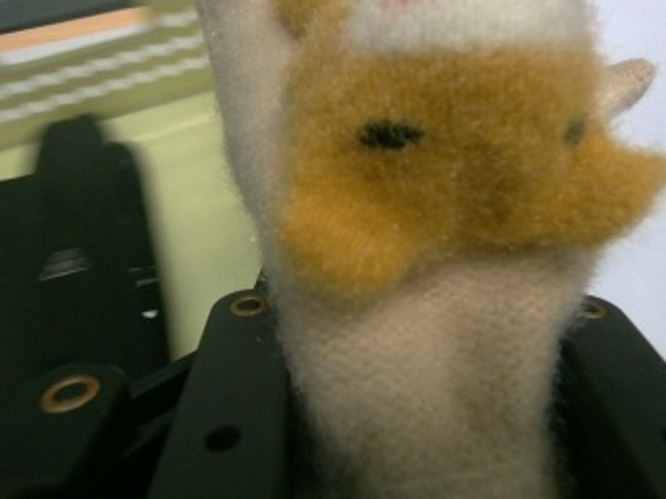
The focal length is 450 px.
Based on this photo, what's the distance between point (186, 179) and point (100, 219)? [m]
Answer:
Best guess: 0.054 m.
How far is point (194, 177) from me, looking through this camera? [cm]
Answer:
Point (194, 177) sits about 26.4 cm away.
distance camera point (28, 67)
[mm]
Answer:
Somewhere near 243 mm.
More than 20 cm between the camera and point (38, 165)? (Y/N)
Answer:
Y
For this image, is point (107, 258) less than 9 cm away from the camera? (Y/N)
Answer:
N
